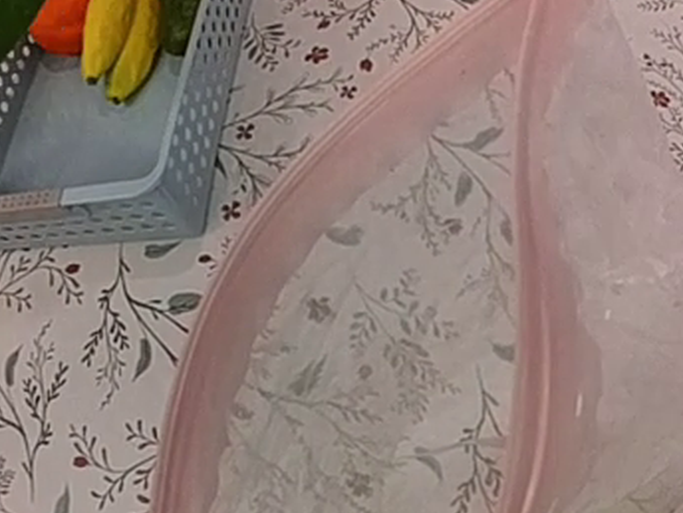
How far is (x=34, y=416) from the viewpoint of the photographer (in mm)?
400

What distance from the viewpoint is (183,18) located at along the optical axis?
46.1 cm

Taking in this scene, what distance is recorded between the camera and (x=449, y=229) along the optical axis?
39.9 cm

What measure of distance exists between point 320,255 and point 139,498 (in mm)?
179

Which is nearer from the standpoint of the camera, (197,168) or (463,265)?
(463,265)

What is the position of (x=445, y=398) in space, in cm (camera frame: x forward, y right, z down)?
(35.5, 5.6, 7.6)

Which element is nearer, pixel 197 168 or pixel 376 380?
pixel 376 380

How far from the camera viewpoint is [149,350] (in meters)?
0.404

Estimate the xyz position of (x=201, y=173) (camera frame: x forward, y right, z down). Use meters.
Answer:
(0.424, -0.089, -0.053)

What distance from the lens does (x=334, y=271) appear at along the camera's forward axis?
401 millimetres

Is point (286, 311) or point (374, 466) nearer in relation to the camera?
point (374, 466)

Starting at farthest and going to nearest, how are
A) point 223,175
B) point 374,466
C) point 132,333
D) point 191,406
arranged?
point 223,175 → point 132,333 → point 191,406 → point 374,466

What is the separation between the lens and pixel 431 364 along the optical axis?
1.197ft

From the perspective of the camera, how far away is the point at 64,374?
40.8cm

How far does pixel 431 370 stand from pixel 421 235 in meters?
0.083

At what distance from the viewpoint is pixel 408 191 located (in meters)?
0.416

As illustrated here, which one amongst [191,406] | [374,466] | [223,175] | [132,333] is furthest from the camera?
[223,175]

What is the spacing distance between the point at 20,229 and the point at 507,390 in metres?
0.324

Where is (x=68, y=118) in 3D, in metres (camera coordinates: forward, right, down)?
(0.500, -0.216, -0.111)

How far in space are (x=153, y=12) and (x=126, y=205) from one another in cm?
19.7

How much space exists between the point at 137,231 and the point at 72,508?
0.176 m

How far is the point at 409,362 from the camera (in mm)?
367

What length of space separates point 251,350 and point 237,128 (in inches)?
6.39
